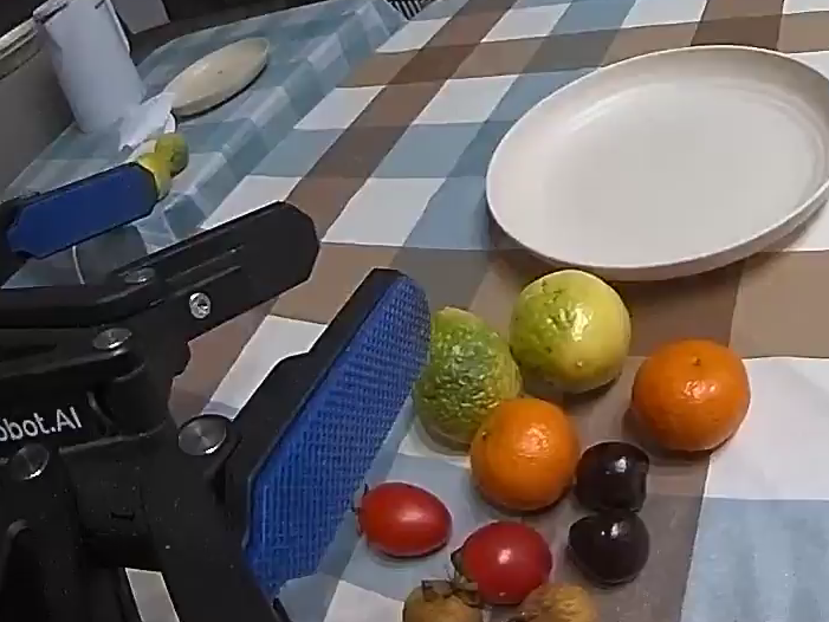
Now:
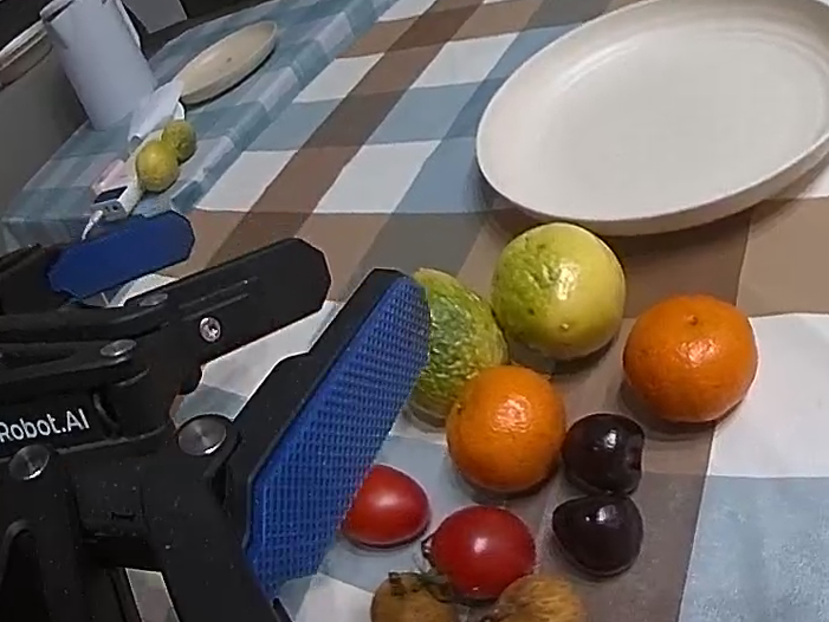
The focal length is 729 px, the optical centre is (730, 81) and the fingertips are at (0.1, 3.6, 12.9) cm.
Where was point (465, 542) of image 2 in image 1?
[491, 554]
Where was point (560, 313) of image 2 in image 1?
[576, 352]
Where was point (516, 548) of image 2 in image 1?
[536, 558]
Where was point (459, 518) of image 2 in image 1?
[485, 533]
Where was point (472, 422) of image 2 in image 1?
[498, 448]
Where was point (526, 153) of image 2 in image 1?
[535, 198]
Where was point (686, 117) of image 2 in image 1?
[683, 171]
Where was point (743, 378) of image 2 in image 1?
[737, 413]
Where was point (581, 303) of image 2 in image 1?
[594, 343]
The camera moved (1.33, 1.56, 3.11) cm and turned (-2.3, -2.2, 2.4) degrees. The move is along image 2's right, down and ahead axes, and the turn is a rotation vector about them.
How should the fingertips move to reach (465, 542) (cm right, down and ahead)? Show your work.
In image 1: (491, 554)
Lens distortion: too large to triangulate
Depth ≈ 16.9 cm
Right of the camera ≈ -7.6 cm
Down from the camera ≈ 13.3 cm
Offset = (right, down, depth) − fingertips = (-7.6, 13.3, 16.9) − (0.1, 3.6, 12.9) = (-7.7, 9.7, 4.0) cm
Would the fingertips close on that exact spot? no
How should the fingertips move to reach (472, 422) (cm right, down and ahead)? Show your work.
In image 1: (498, 448)
Lens distortion: large, but it mostly cancels out here
With the camera's turn undone = (498, 448) rotated by (2.3, 2.2, -2.4) degrees = (547, 417)
Shift in x = 547 − 472 = 75 px
Pixels from centre = 547 − 730 = -183 px
Depth = (focal length × move right − pixels from centre × move ahead) ÷ shift = (729 × 1.33 − (-183) × 3.11) ÷ 75 = (969.57 − (-569.13)) ÷ 75 = 1538.7 ÷ 75 = 20.5 cm
Right of the camera ≈ -8.3 cm
Down from the camera ≈ 11.0 cm
Offset = (right, down, depth) − fingertips = (-8.3, 11.0, 20.5) − (0.1, 3.6, 12.9) = (-8.4, 7.4, 7.6) cm
Would the fingertips close on that exact spot? no
